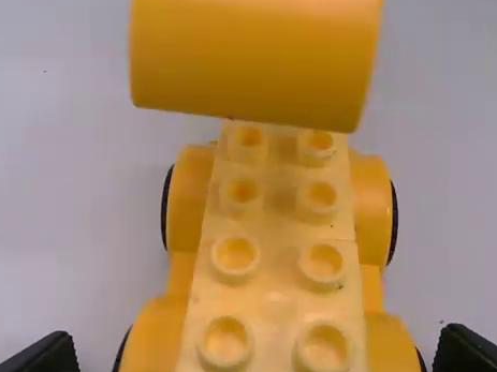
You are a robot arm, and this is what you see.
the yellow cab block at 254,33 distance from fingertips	7 cm.
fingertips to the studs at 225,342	1 cm left, 2 cm up, 2 cm back.
